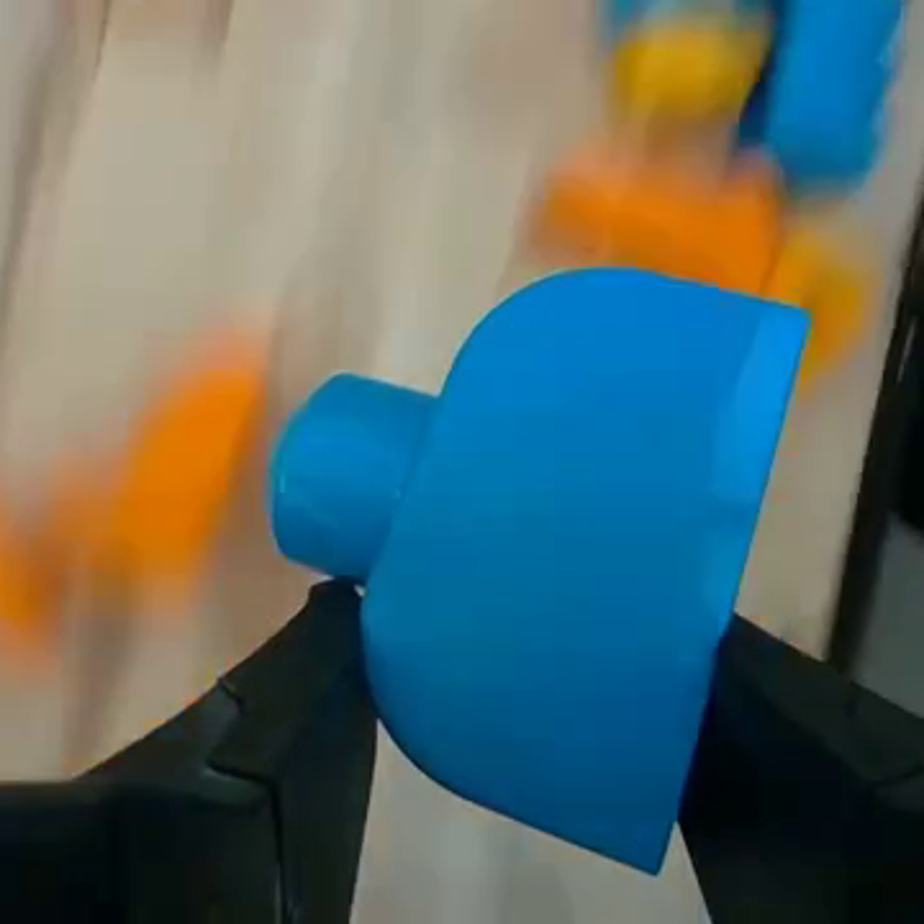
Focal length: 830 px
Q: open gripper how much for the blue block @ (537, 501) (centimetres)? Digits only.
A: 5.2
